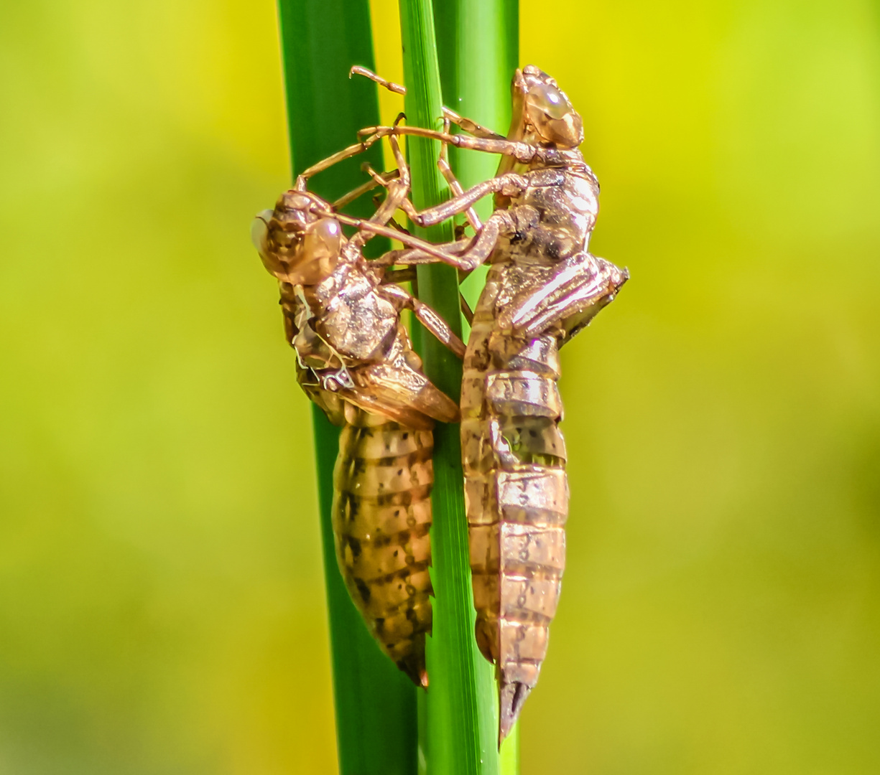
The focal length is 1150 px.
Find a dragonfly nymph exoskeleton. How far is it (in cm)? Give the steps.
Pixel: (521, 361)
Edges: (500, 735), (531, 66)
Size in the image = sqrt((531 - 500)^2 + (735 - 66)^2) = 670 px
True size: about 4.2 cm
Depth = focal length * true size / size in the image = 1150 * 4.2 / 670 = 7.2 cm
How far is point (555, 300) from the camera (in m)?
0.07
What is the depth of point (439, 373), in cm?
7.4
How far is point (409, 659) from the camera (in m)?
0.07
